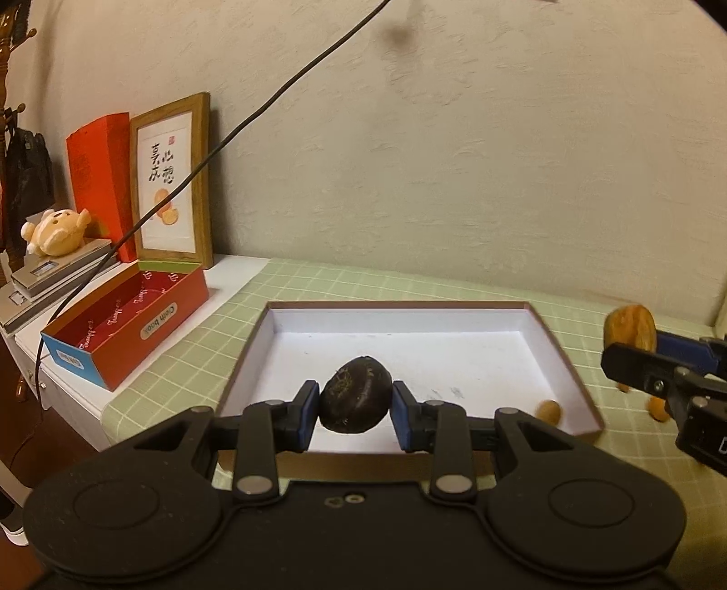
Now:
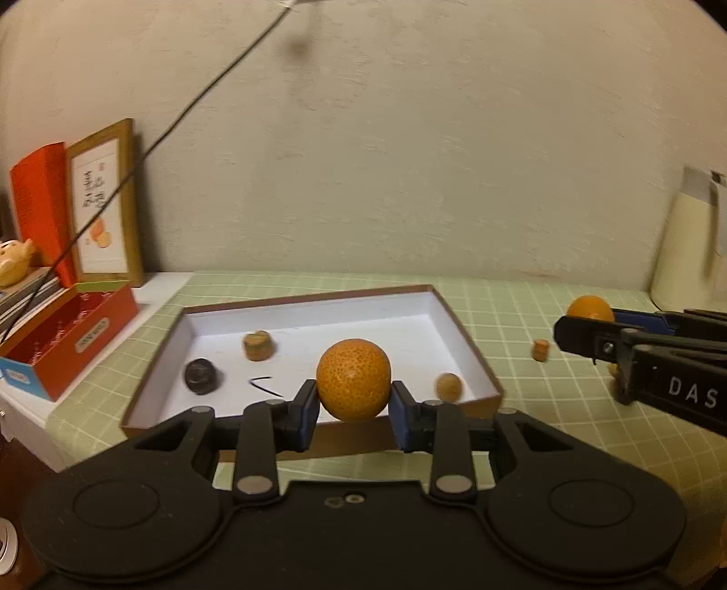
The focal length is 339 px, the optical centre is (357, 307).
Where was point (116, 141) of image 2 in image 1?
[190, 115]
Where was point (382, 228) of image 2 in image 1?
[474, 234]
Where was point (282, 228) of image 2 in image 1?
[369, 223]
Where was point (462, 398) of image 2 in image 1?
[557, 425]
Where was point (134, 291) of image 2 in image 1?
[205, 275]
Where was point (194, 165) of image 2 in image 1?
[277, 147]
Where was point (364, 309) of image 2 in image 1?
[460, 321]
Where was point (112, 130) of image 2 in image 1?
[185, 103]
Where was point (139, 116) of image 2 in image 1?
[216, 91]
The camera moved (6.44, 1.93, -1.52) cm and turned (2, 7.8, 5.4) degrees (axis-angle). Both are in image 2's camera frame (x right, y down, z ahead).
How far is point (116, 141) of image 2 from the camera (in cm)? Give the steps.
Match in image 1: (190, 115)
Lens distortion: too large to triangulate
Estimated depth ≈ 48.4 cm
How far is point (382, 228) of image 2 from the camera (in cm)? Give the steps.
Match in image 1: (474, 234)
Lens distortion: too large to triangulate
Estimated depth ≈ 55.5 cm
